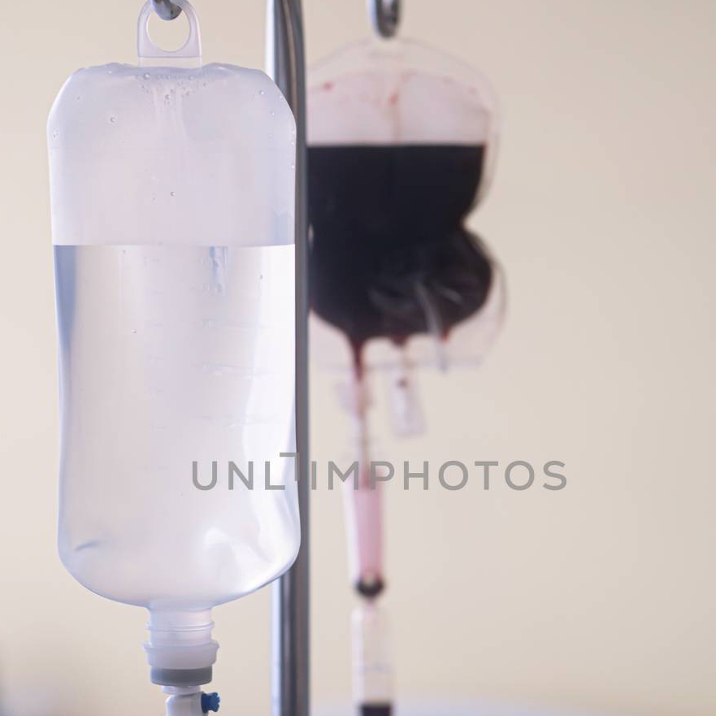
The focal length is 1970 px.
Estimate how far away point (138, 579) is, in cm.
87.2
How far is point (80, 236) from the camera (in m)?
0.882
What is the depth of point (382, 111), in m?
1.033
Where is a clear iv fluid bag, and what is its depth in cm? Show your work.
Position in the image: (172, 331)
Endpoints: (178, 612), (188, 9)
Size in the image = √((188 - 178)² + (612 - 9)²) = 603 px
Real size ≈ 27.0 cm
Depth = focal length × real size / size in the image = 1970 × 27.0 / 603 = 88.2 cm
